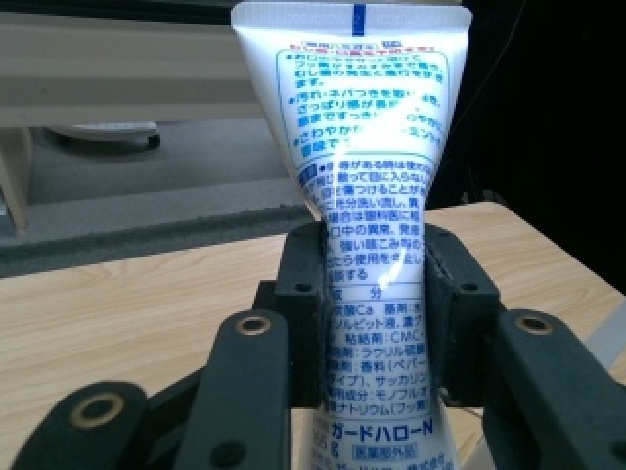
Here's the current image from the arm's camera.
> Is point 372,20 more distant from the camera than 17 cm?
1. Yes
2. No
2
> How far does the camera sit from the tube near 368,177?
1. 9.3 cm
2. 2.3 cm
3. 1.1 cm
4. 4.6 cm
1
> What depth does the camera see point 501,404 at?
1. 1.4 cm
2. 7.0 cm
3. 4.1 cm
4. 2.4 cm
2
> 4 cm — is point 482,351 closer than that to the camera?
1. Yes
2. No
2
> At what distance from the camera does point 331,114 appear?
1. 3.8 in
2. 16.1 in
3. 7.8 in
1
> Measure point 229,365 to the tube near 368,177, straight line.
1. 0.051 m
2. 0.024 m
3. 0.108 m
1
